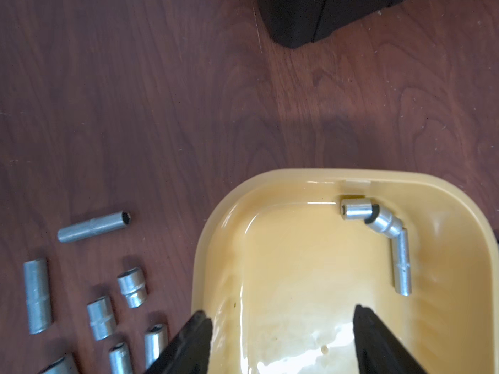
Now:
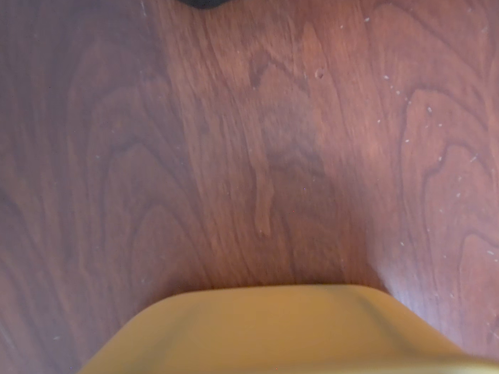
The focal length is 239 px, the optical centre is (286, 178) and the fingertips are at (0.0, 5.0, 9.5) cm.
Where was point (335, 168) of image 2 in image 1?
[359, 131]
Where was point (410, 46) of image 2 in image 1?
[400, 65]
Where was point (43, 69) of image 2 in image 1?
[212, 78]
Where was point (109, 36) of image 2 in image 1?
[244, 62]
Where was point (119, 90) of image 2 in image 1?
[246, 88]
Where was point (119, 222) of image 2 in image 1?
[242, 156]
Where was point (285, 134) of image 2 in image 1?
[332, 111]
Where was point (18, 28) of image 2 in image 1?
[202, 59]
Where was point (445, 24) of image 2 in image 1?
[420, 53]
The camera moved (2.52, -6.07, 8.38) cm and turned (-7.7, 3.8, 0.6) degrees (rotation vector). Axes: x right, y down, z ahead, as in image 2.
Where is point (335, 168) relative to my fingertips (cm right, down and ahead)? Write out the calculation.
Same point in image 1: (359, 131)
Lens distortion: small
Without the rotation = (359, 131) rotated by (7.7, -3.8, -0.6) degrees = (344, 97)
Disparity in y = 97 - 168 = -71 px
Pixels from centre = 97 - 178 = -81 px
Depth = (focal length * move down - pixels from centre * move ahead) / disparity = (239 * (-6.07) - (-81) * 8.38) / (-71) = (-1450.73 - (-678.78)) / (-71) = -771.95 / (-71) = 10.9 cm
Right of the camera = (x - centre x) * depth / focal length = (335 - 286) * 10.9 / 239 = 2.2 cm
Down from the camera = (y - centre y) * depth / focal length = (168 - 178) * 10.9 / 239 = -0.5 cm
Offset = (right, down, depth) - fingertips = (2.2, -0.5, 10.9) - (0.0, 5.0, 9.5) = (2.2, -5.5, 1.4) cm
Between the fingers? no
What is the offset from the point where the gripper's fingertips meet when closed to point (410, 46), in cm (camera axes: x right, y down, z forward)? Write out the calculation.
Same point in image 1: (400, 65)
Lens distortion: small
Without the rotation = (400, 65) rotated by (7.7, -3.8, -0.6) degrees = (388, 26)
Disparity in x = 388 - 410 = -22 px
Pixels from centre = 388 - 286 = 102 px
Depth = (focal length * move right - pixels from centre * move ahead) / disparity = (239 * 2.52 - 102 * 8.38) / (-22) = (602.28 - 854.76) / (-22) = -252.48 / (-22) = 11.5 cm
Right of the camera: about 6.0 cm
Down from the camera: about -6.0 cm
Offset = (right, down, depth) - fingertips = (6.0, -6.0, 11.5) - (0.0, 5.0, 9.5) = (6.0, -11.0, 2.0) cm
Between the fingers? no
